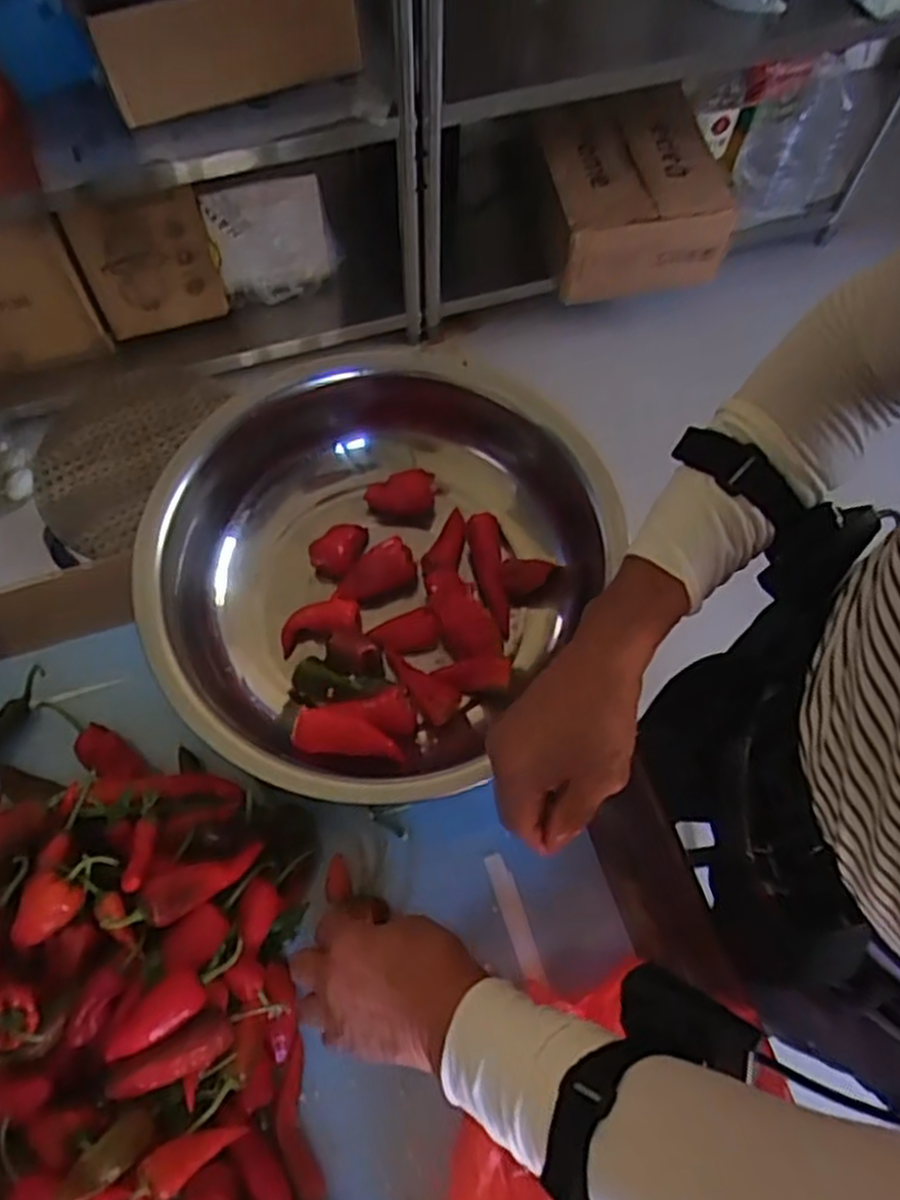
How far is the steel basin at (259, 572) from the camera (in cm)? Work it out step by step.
Opposite edges: (131, 569), (616, 569)
True size: about 38.7 cm
Size in the image = 616 - 131 = 485 px
Focal length: about 800 px
Distance from the camera = focal length * true size / size in the image = 800 * 38.7 / 485 = 63.8 cm
